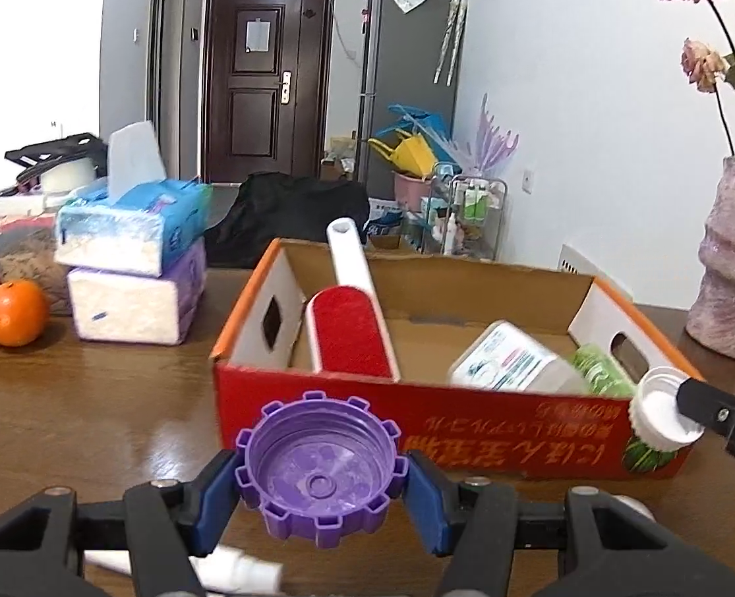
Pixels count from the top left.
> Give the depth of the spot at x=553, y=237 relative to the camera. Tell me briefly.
The depth is 1.59 m.
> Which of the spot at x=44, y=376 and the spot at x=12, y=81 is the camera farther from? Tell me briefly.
The more distant is the spot at x=12, y=81.
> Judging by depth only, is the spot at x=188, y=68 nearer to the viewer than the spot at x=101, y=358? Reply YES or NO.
NO
